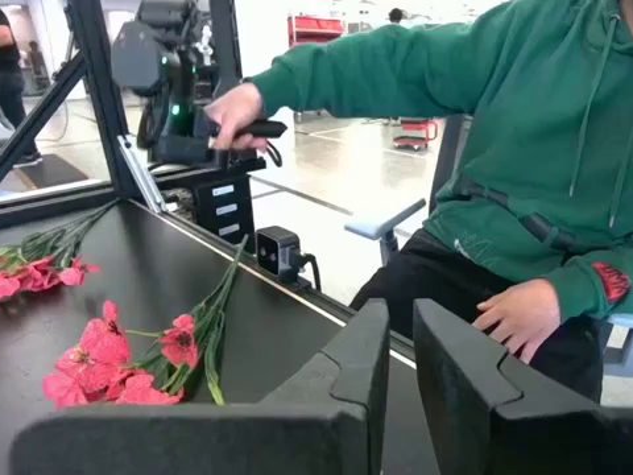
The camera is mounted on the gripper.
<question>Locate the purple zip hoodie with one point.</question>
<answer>This image doesn't seem to have a purple zip hoodie in it.</answer>
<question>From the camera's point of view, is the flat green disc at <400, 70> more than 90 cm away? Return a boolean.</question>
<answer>I can't see the flat green disc here.</answer>
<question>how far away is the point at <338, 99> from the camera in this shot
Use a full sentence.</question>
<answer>The camera is separated from the point at <338, 99> by 63.2 cm.</answer>
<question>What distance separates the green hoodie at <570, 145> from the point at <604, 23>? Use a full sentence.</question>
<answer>The distance from the green hoodie at <570, 145> to the point at <604, 23> is 14.5 cm.</answer>
